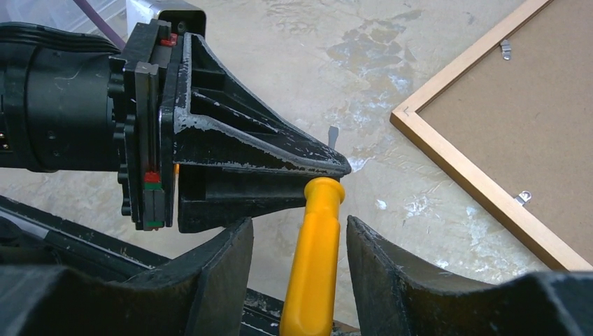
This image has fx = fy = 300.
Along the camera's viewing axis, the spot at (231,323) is 101 mm out.
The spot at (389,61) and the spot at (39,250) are 416 mm apart.
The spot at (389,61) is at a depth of 326 mm.
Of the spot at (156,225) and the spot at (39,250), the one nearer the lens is the spot at (156,225).
